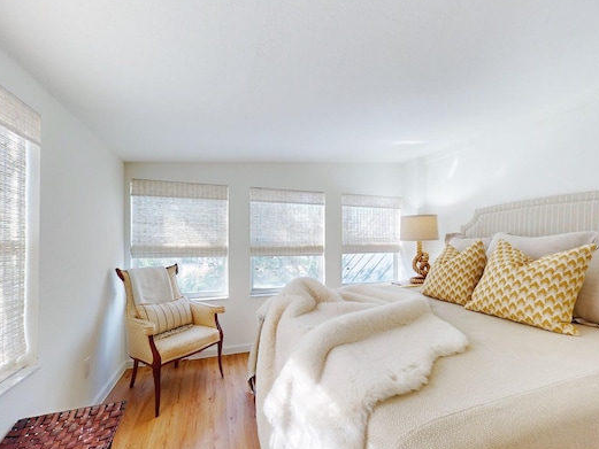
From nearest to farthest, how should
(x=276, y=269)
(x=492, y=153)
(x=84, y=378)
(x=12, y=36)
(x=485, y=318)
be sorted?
(x=12, y=36) < (x=485, y=318) < (x=84, y=378) < (x=492, y=153) < (x=276, y=269)

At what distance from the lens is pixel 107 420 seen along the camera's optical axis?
1.29 meters

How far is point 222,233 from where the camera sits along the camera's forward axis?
10.6ft

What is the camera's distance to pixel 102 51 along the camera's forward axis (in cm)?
133

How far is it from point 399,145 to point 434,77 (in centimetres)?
130

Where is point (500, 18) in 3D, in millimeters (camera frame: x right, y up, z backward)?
(869, 881, -1283)

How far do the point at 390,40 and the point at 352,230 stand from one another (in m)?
2.47

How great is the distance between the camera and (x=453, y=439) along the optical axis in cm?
63

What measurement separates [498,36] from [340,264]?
2.63 m

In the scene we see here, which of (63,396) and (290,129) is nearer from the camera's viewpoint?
(63,396)

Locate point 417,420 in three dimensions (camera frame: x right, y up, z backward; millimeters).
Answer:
(301, -501, -689)

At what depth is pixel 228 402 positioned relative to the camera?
7.12ft

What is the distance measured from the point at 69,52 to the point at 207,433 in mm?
2271

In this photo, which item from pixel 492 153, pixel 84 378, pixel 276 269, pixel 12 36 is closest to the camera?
pixel 12 36

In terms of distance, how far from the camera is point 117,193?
280 cm

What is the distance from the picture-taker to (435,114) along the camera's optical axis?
2254 millimetres

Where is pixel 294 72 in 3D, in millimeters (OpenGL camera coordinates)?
(-24, 822, -1611)

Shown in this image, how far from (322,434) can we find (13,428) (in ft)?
4.70

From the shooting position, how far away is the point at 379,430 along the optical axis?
2.30 ft

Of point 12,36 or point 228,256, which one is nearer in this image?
point 12,36

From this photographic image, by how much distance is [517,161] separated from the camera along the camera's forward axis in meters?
2.49

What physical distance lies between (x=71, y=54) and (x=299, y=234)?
2535 millimetres
